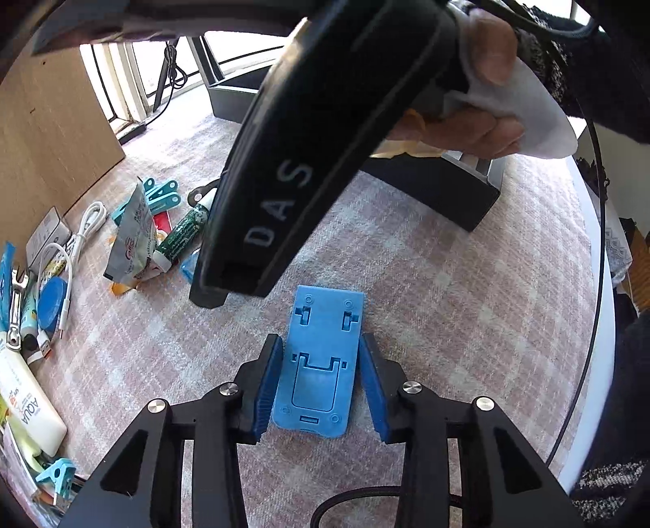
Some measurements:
(1) How far away from the viewer does the dark container at 439,191 sit (mm)?
Solution: 163 millimetres.
(2) Let me know whether the flat blue phone stand at 323,362 is farther from the camera than 54 millimetres.
Solution: Yes
(3) Is pixel 469,317 further back in the scene than pixel 211,174?
Solution: No
(4) Which is nearest the camera out of pixel 124,396 and pixel 196,87?
Solution: Looks like pixel 124,396.
